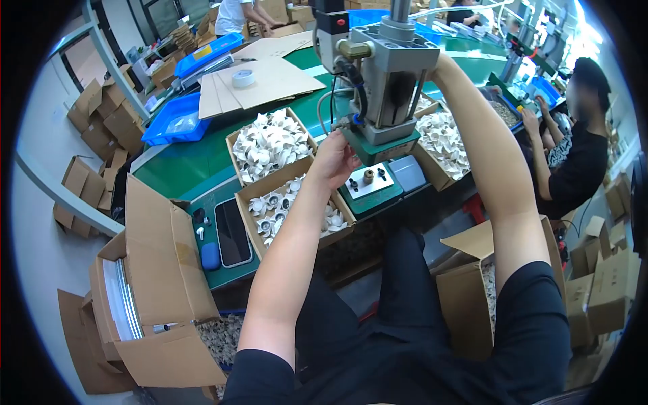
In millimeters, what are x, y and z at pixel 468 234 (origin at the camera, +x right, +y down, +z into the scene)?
(420, 91, 530)

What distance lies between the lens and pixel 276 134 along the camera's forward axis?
1.484 feet

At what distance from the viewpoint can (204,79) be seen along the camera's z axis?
66.7 cm

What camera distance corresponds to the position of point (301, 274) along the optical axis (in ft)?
1.06

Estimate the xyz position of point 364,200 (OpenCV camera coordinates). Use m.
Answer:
(0.071, -0.009, 0.435)

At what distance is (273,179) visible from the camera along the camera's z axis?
1.620 feet

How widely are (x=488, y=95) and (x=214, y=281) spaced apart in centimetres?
123.7

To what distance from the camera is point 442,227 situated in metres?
1.15

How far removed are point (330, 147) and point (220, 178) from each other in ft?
1.14

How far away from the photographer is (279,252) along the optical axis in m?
0.31

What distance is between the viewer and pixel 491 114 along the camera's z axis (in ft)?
0.66

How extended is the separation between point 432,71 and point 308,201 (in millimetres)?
292

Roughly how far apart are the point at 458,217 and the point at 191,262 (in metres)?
1.42

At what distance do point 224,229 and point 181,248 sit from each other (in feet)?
0.41

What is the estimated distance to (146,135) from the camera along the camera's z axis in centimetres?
61.6

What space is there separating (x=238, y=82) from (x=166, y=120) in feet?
1.57

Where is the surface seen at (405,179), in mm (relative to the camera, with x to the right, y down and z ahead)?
(177, -59, 470)

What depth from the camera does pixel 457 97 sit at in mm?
226
